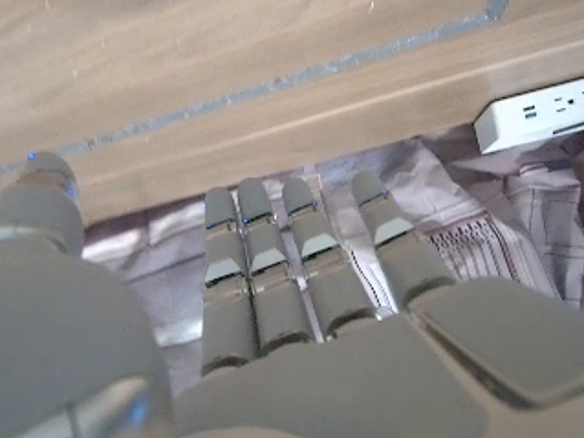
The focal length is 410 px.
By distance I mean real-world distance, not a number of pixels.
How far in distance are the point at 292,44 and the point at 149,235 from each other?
1.478 feet

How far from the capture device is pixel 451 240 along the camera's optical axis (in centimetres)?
58.8

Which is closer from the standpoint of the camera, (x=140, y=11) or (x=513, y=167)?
(x=140, y=11)

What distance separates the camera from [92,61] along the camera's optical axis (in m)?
0.288

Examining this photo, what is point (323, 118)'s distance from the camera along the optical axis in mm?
479

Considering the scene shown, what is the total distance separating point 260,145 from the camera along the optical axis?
520mm

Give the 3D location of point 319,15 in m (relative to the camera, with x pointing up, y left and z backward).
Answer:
(0.132, -0.017, -0.306)

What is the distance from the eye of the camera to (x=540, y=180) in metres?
0.602

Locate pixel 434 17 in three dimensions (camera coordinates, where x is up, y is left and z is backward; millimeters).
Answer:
(143, -109, -345)

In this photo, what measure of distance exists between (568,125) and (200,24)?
496mm

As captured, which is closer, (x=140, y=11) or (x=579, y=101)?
(x=140, y=11)

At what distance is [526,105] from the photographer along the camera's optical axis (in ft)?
1.801

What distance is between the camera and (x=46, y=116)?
34.2cm

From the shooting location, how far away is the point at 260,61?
0.341 m

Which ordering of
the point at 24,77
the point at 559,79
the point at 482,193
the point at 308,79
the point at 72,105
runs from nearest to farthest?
the point at 24,77
the point at 72,105
the point at 308,79
the point at 559,79
the point at 482,193

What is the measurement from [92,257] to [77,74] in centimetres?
46.0

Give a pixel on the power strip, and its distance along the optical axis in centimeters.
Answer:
[553,103], 54.6 centimeters

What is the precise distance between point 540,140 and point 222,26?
1.644 ft
